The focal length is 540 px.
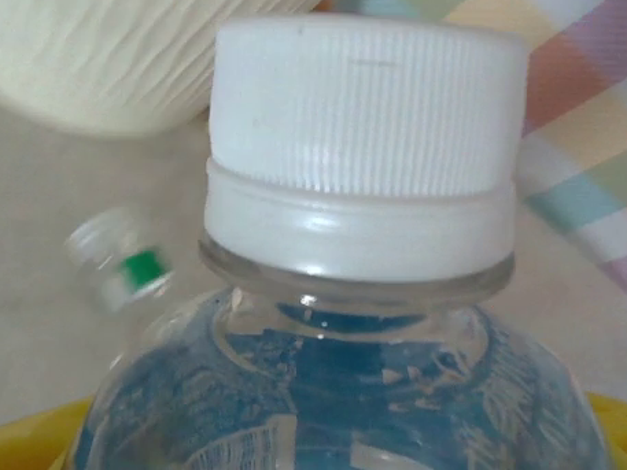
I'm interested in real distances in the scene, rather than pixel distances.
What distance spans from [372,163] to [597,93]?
22.85 inches

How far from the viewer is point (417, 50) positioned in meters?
0.059

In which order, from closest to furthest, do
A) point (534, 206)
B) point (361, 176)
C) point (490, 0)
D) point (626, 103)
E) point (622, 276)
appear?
point (361, 176) → point (490, 0) → point (626, 103) → point (534, 206) → point (622, 276)

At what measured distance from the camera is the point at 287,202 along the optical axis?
0.216ft

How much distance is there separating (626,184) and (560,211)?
0.286 feet

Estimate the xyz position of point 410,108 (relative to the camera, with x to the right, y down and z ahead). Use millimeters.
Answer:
(11, -15, 61)

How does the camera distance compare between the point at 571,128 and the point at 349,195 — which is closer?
the point at 349,195

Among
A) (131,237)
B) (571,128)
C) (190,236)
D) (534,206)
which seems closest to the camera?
(131,237)

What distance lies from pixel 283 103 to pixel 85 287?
0.295 meters

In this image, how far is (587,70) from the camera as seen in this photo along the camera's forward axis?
1.727ft

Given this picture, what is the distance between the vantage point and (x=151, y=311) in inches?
13.43

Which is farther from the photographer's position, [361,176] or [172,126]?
[172,126]

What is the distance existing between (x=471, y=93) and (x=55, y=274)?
0.307 m

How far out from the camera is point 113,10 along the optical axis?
0.824ft

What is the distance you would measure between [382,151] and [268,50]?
0.059 ft

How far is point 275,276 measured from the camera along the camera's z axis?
68 millimetres

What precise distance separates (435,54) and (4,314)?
30.1cm

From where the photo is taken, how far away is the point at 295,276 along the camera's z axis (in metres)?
0.067

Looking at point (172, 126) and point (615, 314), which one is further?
point (615, 314)

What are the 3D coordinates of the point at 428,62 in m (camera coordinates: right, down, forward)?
(0.013, -0.020, 0.060)

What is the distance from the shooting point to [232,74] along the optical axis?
6.7 centimetres

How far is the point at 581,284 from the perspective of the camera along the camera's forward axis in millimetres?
691

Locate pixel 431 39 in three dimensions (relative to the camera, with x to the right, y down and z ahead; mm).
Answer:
(13, -22, 59)
